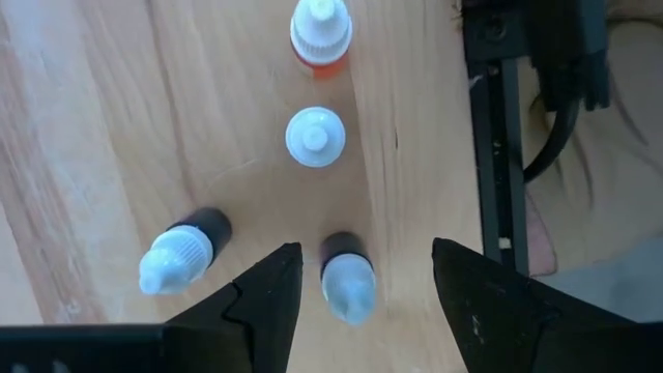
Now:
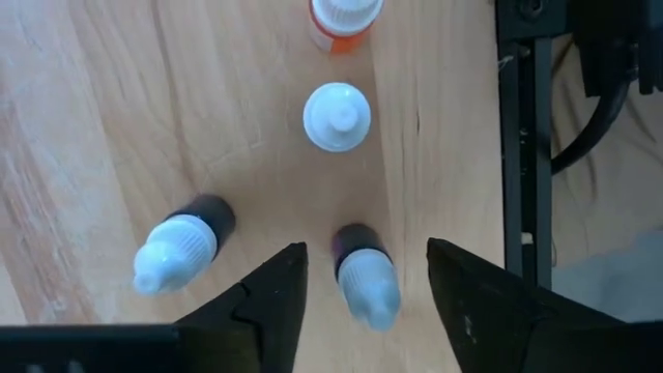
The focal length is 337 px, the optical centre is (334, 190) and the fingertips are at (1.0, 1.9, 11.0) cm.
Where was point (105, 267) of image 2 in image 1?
[114, 274]
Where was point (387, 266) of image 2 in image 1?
[366, 270]
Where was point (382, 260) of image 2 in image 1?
[361, 264]
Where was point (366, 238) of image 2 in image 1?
[350, 245]
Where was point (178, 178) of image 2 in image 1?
[180, 192]
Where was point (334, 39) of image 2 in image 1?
[313, 69]
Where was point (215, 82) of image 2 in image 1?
[213, 108]
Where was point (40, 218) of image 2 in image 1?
[58, 231]
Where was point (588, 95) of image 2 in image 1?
[548, 110]
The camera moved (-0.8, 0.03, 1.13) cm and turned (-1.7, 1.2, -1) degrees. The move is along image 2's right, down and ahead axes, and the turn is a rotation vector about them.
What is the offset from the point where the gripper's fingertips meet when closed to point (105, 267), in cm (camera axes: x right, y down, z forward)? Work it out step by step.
Same point in image 1: (114, 274)
Lens distortion: small
Without the rotation = (114, 274) rotated by (1.7, -1.2, 1) degrees = (104, 261)
Parallax in y = 261 - 267 = -6 px, too small to triangulate
Depth: about 12.1 cm
Right of the camera = (x - centre x) * depth / focal length = (105 - 334) * 12.1 / 337 = -8.2 cm
Down from the camera = (y - centre y) * depth / focal length = (267 - 190) * 12.1 / 337 = 2.8 cm
From the fingertips = (right, down, depth) - fingertips = (-8.2, 2.8, 12.1) - (1.0, 1.9, 11.0) = (-9.2, 0.9, 1.1) cm
Between the fingers? no
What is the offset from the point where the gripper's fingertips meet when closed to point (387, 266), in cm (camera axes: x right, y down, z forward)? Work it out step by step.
Same point in image 1: (366, 270)
Lens distortion: small
Without the rotation = (366, 270) rotated by (1.7, -1.2, 1) degrees = (357, 260)
Parallax in x = 357 - 387 = -30 px
Pixels from centre = 357 - 334 = 23 px
Depth = (focal length * move right - pixels from centre * move ahead) / parallax = (337 * (-0.8) - 23 * 1.13) / (-30) = (-269.6 - 25.99) / (-30) = -295.59 / (-30) = 9.9 cm
Right of the camera = (x - centre x) * depth / focal length = (387 - 334) * 9.9 / 337 = 1.6 cm
Down from the camera = (y - centre y) * depth / focal length = (266 - 190) * 9.9 / 337 = 2.2 cm
From the fingertips = (right, down, depth) - fingertips = (1.6, 2.2, 9.9) - (1.0, 1.9, 11.0) = (0.6, 0.3, -1.1) cm
Between the fingers? yes
